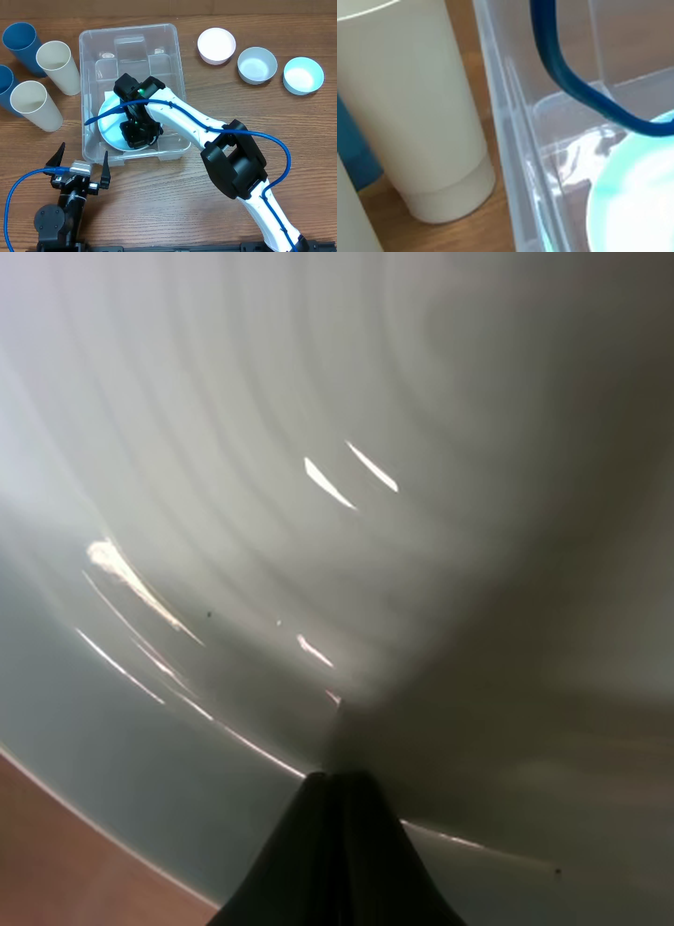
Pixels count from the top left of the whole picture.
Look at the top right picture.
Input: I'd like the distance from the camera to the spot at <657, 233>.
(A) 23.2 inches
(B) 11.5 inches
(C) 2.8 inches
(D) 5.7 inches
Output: (B) 11.5 inches
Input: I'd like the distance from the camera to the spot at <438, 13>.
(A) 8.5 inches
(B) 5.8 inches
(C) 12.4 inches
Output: (C) 12.4 inches
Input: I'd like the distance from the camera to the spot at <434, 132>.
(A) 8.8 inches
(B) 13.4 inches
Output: (B) 13.4 inches
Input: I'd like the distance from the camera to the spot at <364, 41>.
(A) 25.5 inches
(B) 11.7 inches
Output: (B) 11.7 inches
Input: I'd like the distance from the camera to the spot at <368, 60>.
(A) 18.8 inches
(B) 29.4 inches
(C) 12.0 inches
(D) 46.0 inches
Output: (C) 12.0 inches
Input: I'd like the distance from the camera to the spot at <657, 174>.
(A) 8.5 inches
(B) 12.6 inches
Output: (B) 12.6 inches
